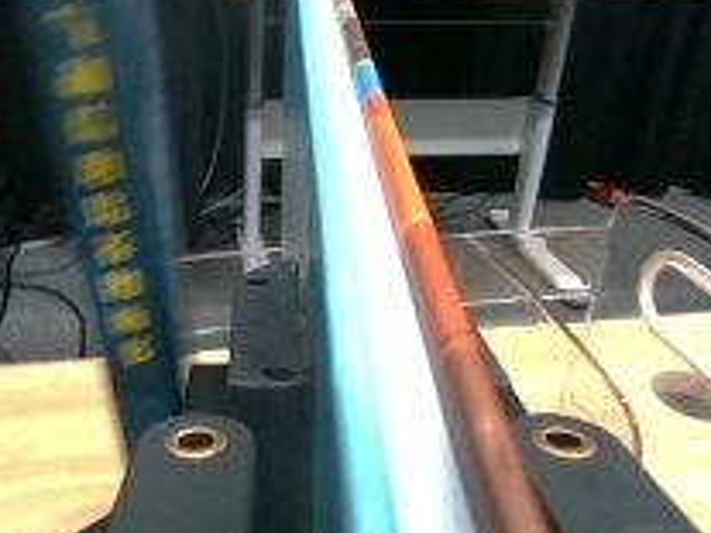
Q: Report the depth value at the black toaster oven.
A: No black toaster oven in this image.
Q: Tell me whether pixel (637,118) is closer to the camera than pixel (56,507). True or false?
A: False.
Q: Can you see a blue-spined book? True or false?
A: True.
